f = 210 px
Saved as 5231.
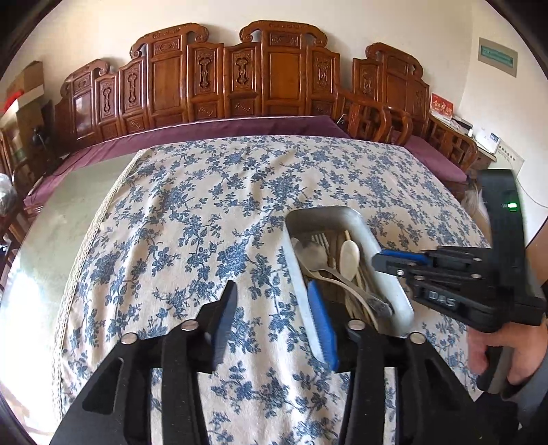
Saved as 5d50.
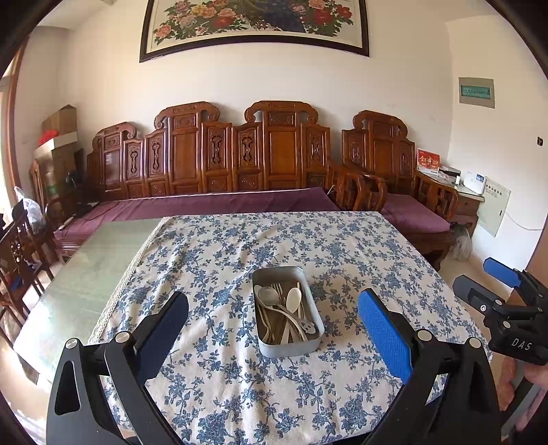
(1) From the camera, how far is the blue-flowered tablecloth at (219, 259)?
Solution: 61.3 cm
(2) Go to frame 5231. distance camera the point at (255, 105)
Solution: 108.0 cm
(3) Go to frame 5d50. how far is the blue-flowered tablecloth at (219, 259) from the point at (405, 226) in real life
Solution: 100.3 cm
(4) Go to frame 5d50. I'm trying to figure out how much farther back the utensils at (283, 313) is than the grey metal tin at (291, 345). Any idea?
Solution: 9.3 cm
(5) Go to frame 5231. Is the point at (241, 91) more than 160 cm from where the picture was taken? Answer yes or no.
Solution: no
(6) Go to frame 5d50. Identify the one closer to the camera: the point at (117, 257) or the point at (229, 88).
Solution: the point at (117, 257)
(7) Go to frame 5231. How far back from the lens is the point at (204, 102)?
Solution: 102.5 cm
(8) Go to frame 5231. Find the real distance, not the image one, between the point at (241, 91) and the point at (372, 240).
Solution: 116.7 cm
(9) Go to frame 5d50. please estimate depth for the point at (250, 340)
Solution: 38.1 cm
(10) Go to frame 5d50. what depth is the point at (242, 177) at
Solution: 144.8 cm
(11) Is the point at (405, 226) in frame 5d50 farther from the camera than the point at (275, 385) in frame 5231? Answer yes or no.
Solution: yes
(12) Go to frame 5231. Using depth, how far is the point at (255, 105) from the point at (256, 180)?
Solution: 91.0 cm
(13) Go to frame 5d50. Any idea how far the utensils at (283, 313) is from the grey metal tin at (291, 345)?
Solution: 9.7 cm
